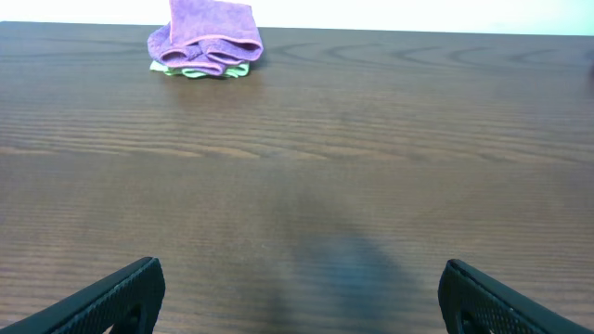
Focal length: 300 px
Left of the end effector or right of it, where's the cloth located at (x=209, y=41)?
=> left
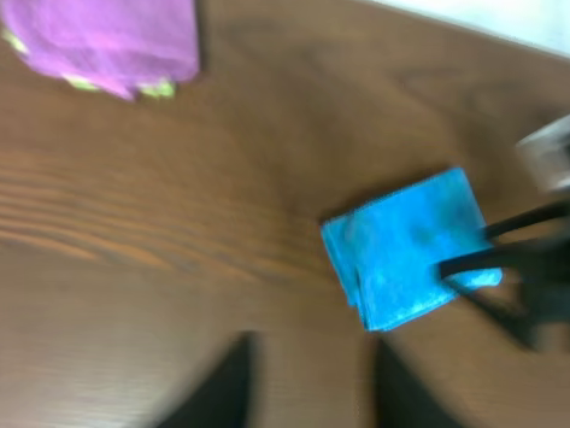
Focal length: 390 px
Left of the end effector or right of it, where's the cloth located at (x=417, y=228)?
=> right
